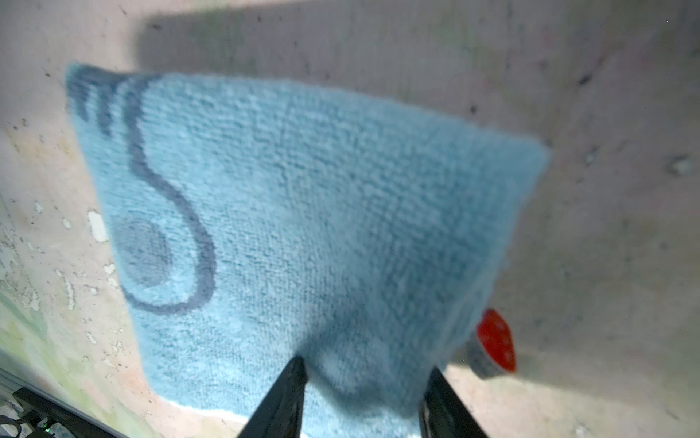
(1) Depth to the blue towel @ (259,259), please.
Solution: I'd say 8.4cm.
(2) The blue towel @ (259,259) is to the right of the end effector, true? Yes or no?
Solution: no
